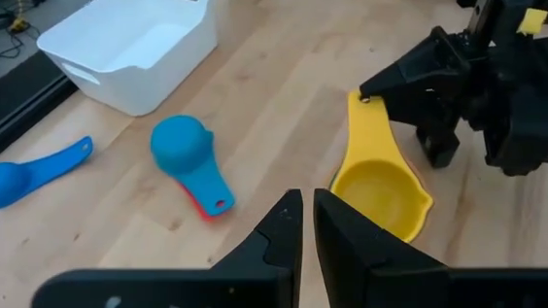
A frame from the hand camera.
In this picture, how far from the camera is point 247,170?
13.5 inches.
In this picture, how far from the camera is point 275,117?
15.1 inches.
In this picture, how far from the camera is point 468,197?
12.1 inches.
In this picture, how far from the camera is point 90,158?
14.4 inches.
